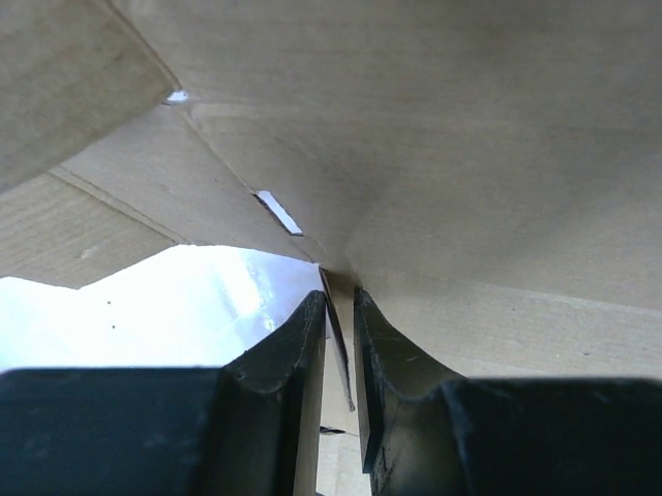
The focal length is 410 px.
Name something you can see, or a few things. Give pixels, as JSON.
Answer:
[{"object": "cardboard", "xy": [465, 155]}]

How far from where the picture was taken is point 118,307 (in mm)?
243

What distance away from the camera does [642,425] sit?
0.03m

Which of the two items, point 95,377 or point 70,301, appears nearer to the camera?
point 95,377

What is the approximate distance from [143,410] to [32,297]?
0.921 feet

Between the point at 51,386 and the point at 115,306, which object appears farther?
the point at 115,306

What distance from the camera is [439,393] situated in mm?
35

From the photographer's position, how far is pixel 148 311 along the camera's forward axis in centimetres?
24.1

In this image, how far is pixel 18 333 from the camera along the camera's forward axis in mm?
258

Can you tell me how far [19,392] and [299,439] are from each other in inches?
1.70

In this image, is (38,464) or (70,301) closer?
(38,464)

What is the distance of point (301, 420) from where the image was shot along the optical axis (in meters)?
0.07

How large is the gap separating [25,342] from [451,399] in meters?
0.31

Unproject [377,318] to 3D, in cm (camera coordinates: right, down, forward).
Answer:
(1.1, 2.0, 11.3)

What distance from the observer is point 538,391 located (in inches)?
1.28

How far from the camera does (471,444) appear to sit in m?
0.03

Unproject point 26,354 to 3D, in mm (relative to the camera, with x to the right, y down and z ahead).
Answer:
(-202, 69, 261)
